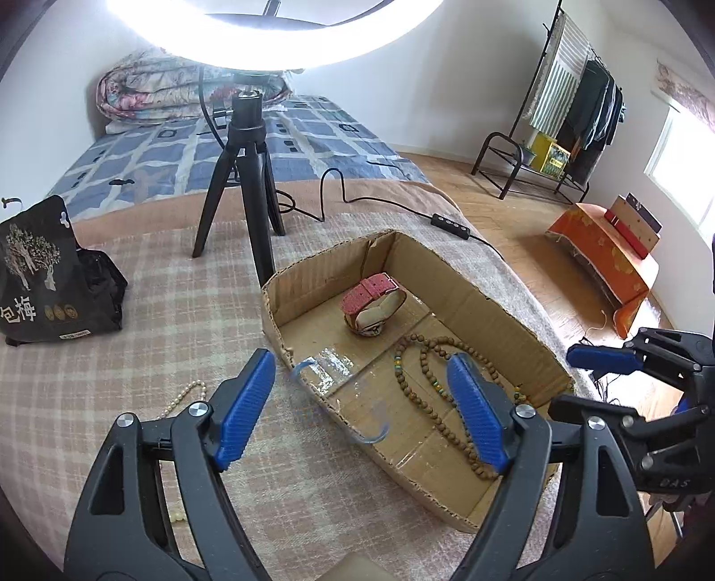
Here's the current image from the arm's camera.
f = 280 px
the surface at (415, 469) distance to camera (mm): 178
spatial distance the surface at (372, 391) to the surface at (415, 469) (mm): 77
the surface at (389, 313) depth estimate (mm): 261
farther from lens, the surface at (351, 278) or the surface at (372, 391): surface at (351, 278)
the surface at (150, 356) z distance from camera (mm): 193
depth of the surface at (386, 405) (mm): 216
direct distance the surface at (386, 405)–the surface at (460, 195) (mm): 1454
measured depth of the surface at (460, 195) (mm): 1425
